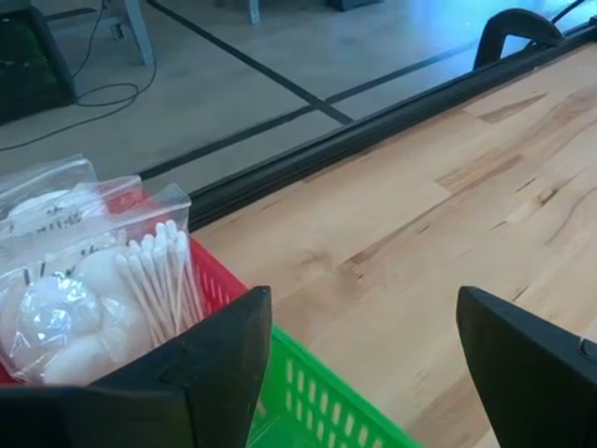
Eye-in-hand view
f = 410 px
### What would it take, sideways and vertically, for the arm to point at the green basket at 316,417, in mm? Format: JSON Use signs: + is right and down.
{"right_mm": -18, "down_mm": 85}

### depth from camera for the green basket at 316,417
(in mm) Format: JSON
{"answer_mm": 181}

